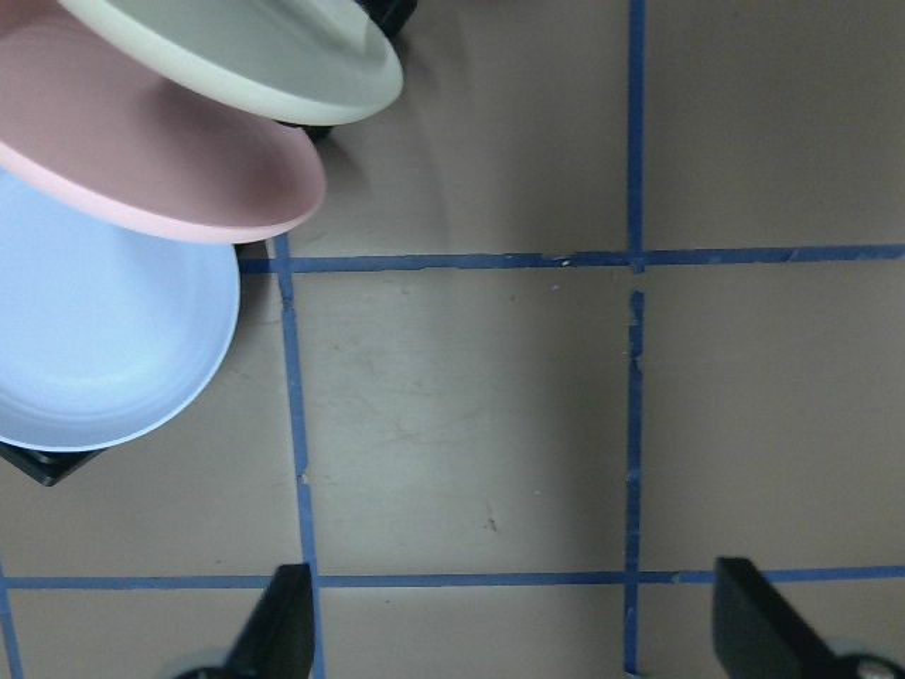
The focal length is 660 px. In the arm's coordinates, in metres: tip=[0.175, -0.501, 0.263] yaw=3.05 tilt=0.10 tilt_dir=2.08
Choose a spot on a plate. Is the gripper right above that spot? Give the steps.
Plate: pixel (118, 317)
Where the gripper would land: (453, 348)
Error right in the image ~ -0.210 m
Error up in the image ~ 0.027 m
Image right, in the arm's axes = (cos(yaw), sin(yaw)) = (cos(3.05), sin(3.05)) = (-0.996, 0.091)
Image up, in the arm's axes = (-sin(yaw), cos(yaw)) = (-0.091, -0.996)
Move = error right * image right + error up * image up = -0.210 * (-0.996, 0.091) + 0.027 * (-0.091, -0.996) = (0.207, -0.046) m
New position = tip + move = (0.175, -0.501) + (0.207, -0.046) = (0.382, -0.547) m
Distance to move = sqrt(0.207**2 + (-0.046)**2) = 0.212 m
Lined up (within 0.02 m)? 0.212 >= 0.02, so no
